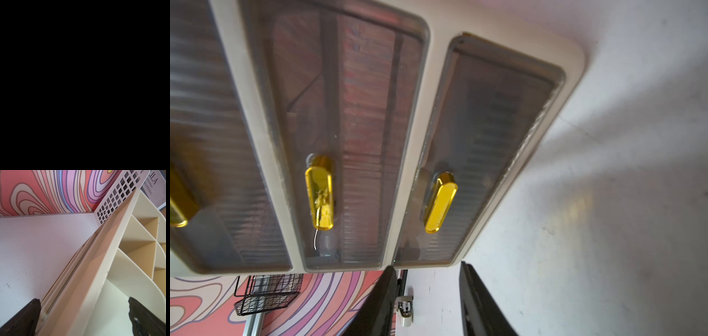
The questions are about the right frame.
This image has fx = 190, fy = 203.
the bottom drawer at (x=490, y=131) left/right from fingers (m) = right by 0.04
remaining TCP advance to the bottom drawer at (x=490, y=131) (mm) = 51
